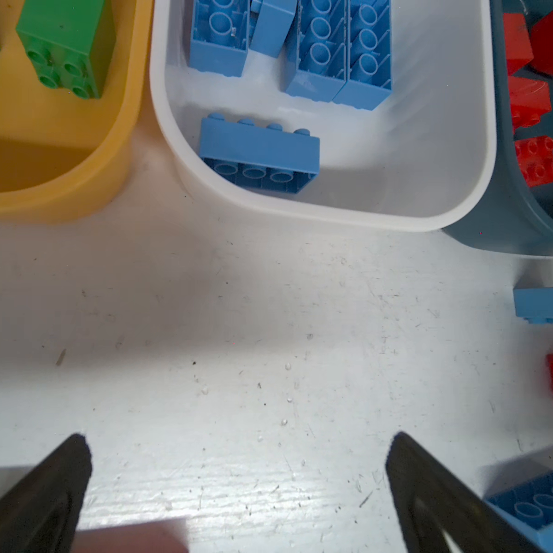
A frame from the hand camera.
Query: Looking down the gripper's axis, how far ahead of the tips is the yellow tub at 0,148? (in mm) A rough figure will do. Use a full sentence.
Result: Counting only the direction the gripper points, the yellow tub at 0,148 is ahead of the jaw tips by 111 mm.
Query: what's the forward distance to the white tub at 408,156 from the fingertips along the gripper's axis
(in mm) A rough figure will do. Use a full sentence.
Result: The forward distance from the fingertips along the approach axis to the white tub at 408,156 is 142 mm.
Query: Horizontal and vertical move so the jaws point at the green lego at 64,29? (in mm) A rough figure will do. Use a full sentence.
Result: To point right at the green lego at 64,29, I need to shift 78 mm to the left and 116 mm up.
Query: What side-to-side motion aligns the claw with the yellow tub at 0,148? (in mm) A rough figure will do. Use a full sentence.
Result: Measured sideways from the fingers, the position of the yellow tub at 0,148 is 121 mm to the left.
